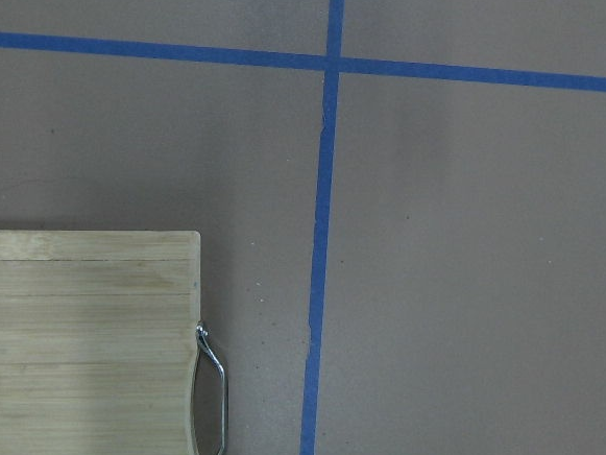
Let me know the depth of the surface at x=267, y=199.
0.338m
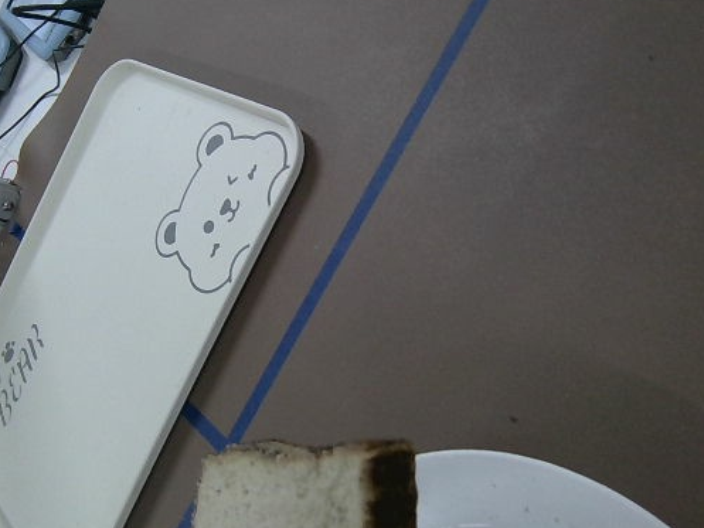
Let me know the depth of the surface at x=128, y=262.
0.453m
